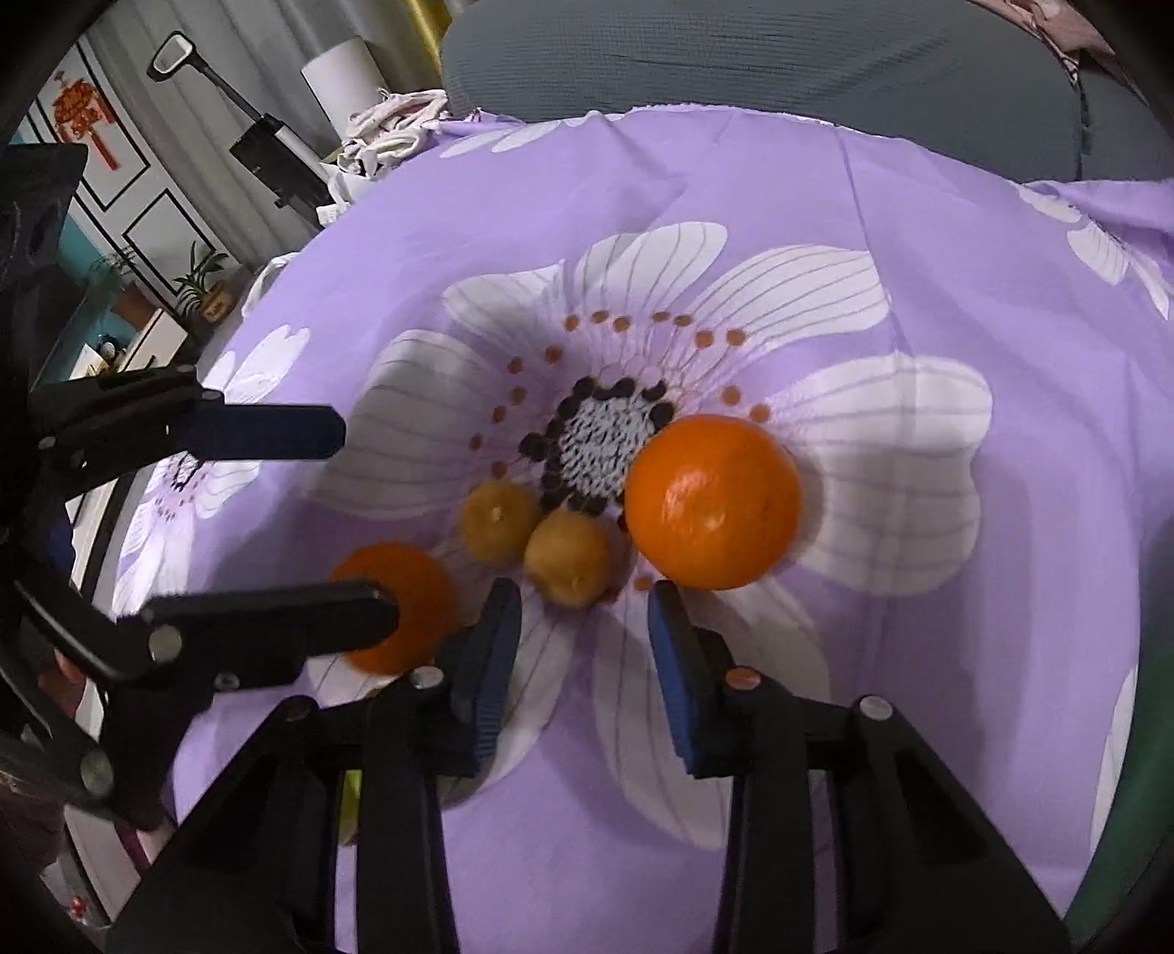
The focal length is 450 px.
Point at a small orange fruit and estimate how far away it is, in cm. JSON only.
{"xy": [711, 492], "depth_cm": 9.9}
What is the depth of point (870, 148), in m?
0.219
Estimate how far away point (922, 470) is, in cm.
10.2
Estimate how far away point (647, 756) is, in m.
0.103
